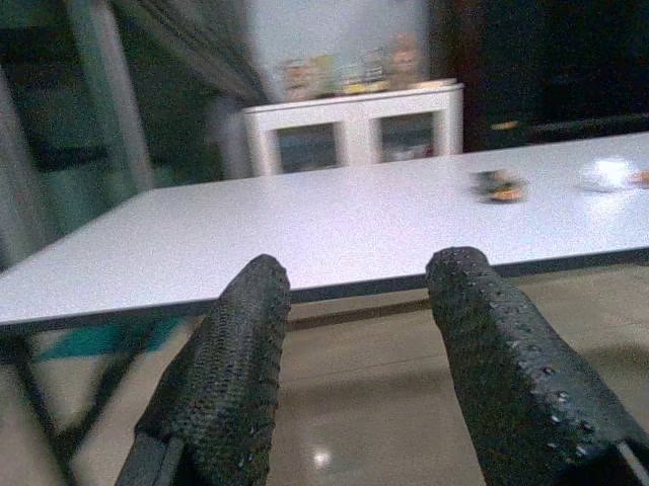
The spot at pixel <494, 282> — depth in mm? 79 millimetres
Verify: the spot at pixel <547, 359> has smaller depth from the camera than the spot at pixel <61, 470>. yes
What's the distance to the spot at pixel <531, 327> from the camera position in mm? 66 millimetres
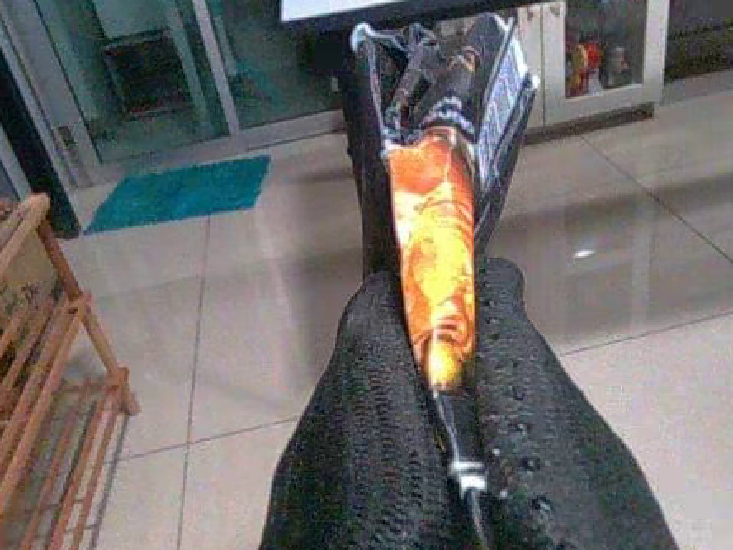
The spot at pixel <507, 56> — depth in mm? 108 millimetres
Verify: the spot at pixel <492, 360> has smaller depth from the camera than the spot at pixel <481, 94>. yes
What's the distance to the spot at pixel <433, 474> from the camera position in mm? 61 millimetres
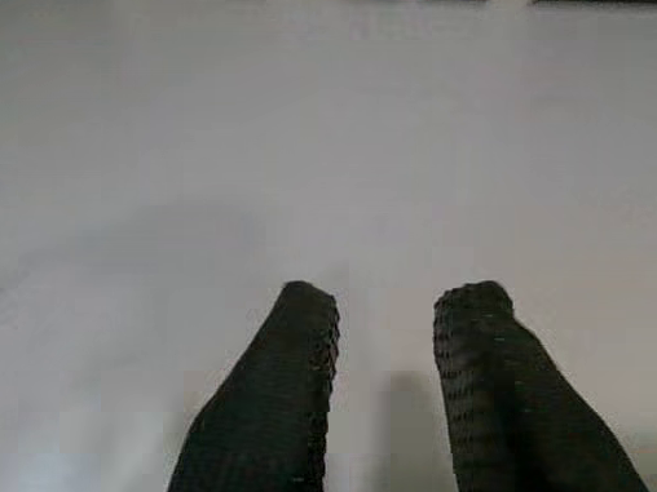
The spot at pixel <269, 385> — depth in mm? 66 millimetres
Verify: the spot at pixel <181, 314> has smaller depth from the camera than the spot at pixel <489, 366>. no
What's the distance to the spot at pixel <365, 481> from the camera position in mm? 121 millimetres
